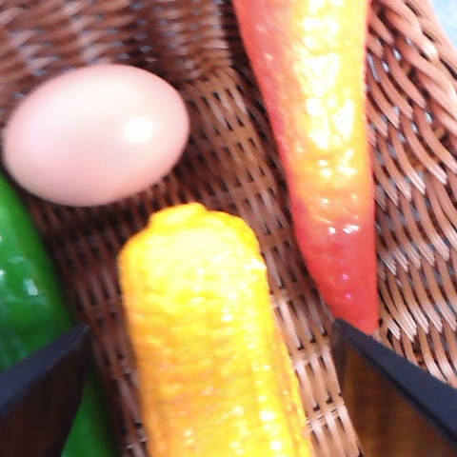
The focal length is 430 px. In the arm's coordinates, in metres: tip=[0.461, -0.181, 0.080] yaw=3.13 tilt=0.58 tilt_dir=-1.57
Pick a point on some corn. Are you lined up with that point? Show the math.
Corn: at (206, 333)
Spot straight below the gripper: (216, 332)
Offset right in the image ≈ -0.002 m
Offset up in the image ≈ 0.000 m
Image right, in the arm's axes = (cos(yaw), sin(yaw)) = (cos(3.13), sin(3.13)) = (-1.000, 0.012)
Image up, in the arm's axes = (-sin(yaw), cos(yaw)) = (-0.012, -1.000)
Move = offset right × image right + offset up × image up = -0.002 × (-1.000, 0.012) + 0.000 × (-0.012, -1.000) = (0.002, 0.000) m
Target = tip + move = (0.461, -0.181) + (0.002, 0.000) = (0.463, -0.181) m
Distance to move = √(0.002² + 0.000²) = 0.002 m
Lined up (within 0.02 m)? 0.002 < 0.02, so yes
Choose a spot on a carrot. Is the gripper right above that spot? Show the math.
Carrot: at (320, 152)
Spot straight below the gripper: (216, 332)
Offset right in the image ≈ 0.031 m
Offset up in the image ≈ 0.051 m
Image right, in the arm's axes = (cos(yaw), sin(yaw)) = (cos(3.13), sin(3.13)) = (-1.000, 0.012)
Image up, in the arm's axes = (-sin(yaw), cos(yaw)) = (-0.012, -1.000)
Move = offset right × image right + offset up × image up = 0.031 × (-1.000, 0.012) + 0.051 × (-0.012, -1.000) = (-0.032, -0.051) m
Target = tip + move = (0.461, -0.181) + (-0.032, -0.051) = (0.429, -0.232) m
Distance to move = √((-0.032)² + (-0.051)²) = 0.060 m
Lined up (within 0.02 m)? 0.060 ≥ 0.02, so no
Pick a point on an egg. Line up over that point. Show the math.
Egg: at (96, 133)
Spot straight below the gripper: (216, 332)
Offset right in the image ≈ -0.035 m
Offset up in the image ≈ 0.059 m
Image right, in the arm's axes = (cos(yaw), sin(yaw)) = (cos(3.13), sin(3.13)) = (-1.000, 0.012)
Image up, in the arm's axes = (-sin(yaw), cos(yaw)) = (-0.012, -1.000)
Move = offset right × image right + offset up × image up = -0.035 × (-1.000, 0.012) + 0.059 × (-0.012, -1.000) = (0.034, -0.059) m
Target = tip + move = (0.461, -0.181) + (0.034, -0.059) = (0.495, -0.240) m
Distance to move = √(0.034² + (-0.059)²) = 0.068 m
Lined up to begin with (within 0.02 m)? 0.068 ≥ 0.02, so no
